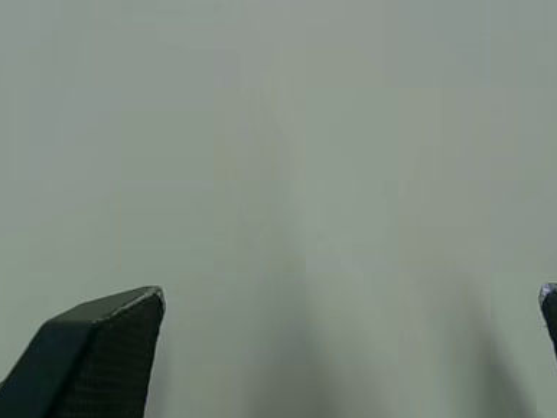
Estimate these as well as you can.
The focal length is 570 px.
Please determine how far apart the spot at (x=419, y=280) and the spot at (x=485, y=297) are. I need it in centimetres. ~1.6 cm
What's the camera depth reading for the spot at (x=321, y=320)? I need it in centimetres. ~12.9 cm
Which is more close to camera, the spot at (x=508, y=378) or the spot at (x=432, y=251)? the spot at (x=508, y=378)
is the camera less than 27 cm away from the spot at (x=485, y=297) yes
Can you tell how far the spot at (x=368, y=264) is from the camera? I need it in centimetres. ~13.7 cm
